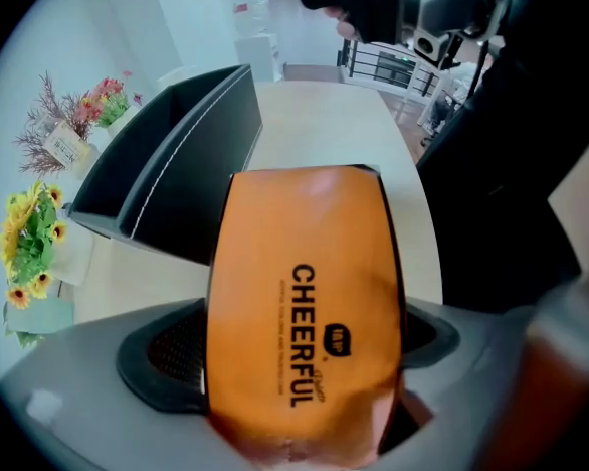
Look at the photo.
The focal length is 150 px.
Guess how far the point at (x=227, y=227) is from the lens. Use cm.
9.0 centimeters.
When you look at this photo, can you tell me which of the two, the point at (x=407, y=174) or the point at (x=378, y=182), is positioned farther away from the camera that took it?
The point at (x=407, y=174).
checking depth order, the point at (x=257, y=163) or the point at (x=415, y=252) nearer the camera?
The point at (x=415, y=252).
Not the pixel distance, the real one: how far is the point at (x=227, y=227) from the point at (x=257, y=163)? Use cm.
11.4 centimeters.
How far is the point at (x=336, y=193) from where the picture was taken? Use cm.
9.2 centimeters.
For the log: distance between the point at (x=336, y=193) and the point at (x=407, y=174)? Use cm.
14.2 centimeters.
